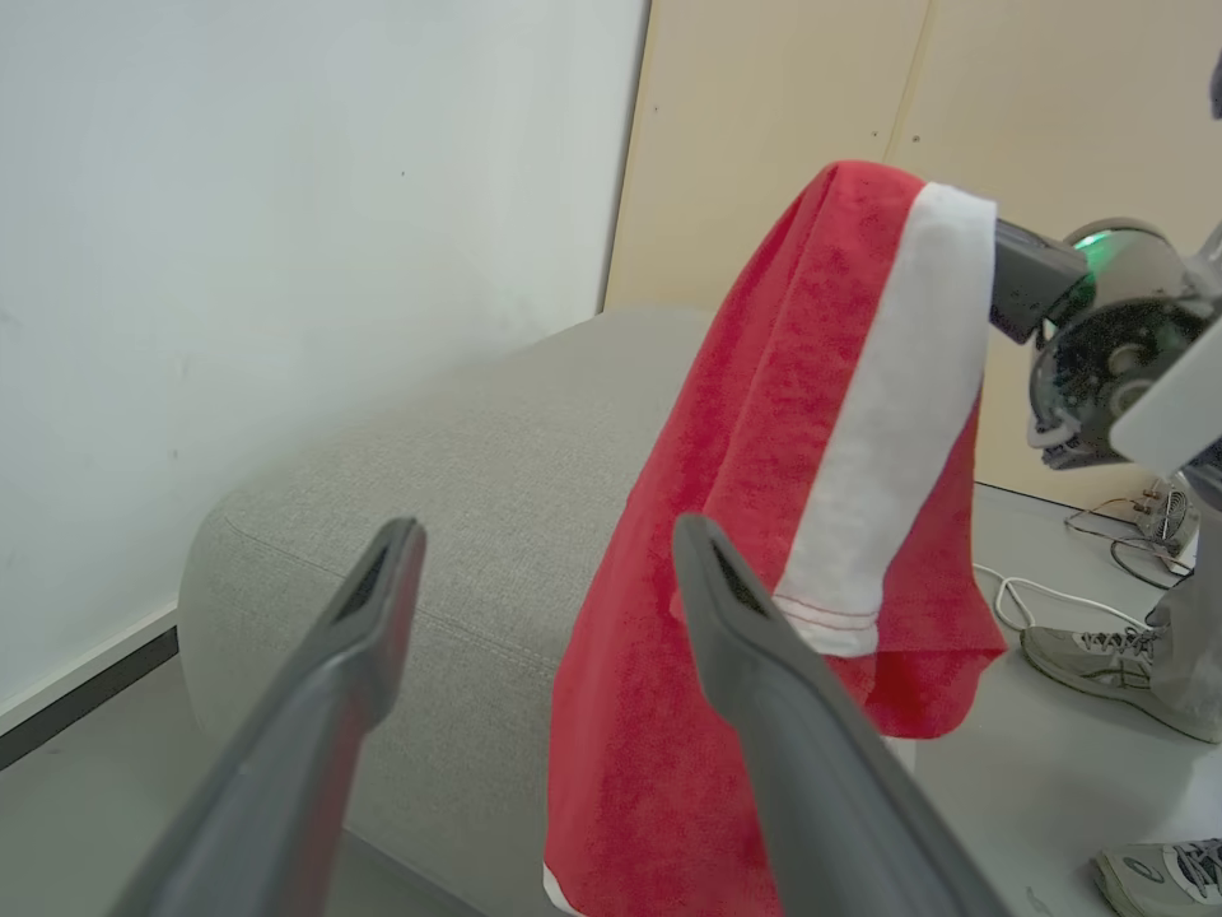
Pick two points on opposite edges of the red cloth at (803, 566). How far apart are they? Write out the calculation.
True size ≈ 14.0 cm
Endpoints: (632, 493), (1000, 651)
Size in the image = √((1000 − 632)² + (651 − 493)²) = 400 px
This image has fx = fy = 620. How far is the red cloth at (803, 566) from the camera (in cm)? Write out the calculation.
Depth = focal length × true size ÷ size in the image = 620 × 14.0 ÷ 400 = 21.7 cm
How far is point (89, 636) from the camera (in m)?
0.664
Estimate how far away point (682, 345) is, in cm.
87.6
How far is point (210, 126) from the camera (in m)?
0.610
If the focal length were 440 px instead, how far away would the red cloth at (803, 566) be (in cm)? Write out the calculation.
Depth = focal length × true size ÷ size in the image = 440 × 14.0 ÷ 400 = 15.4 cm
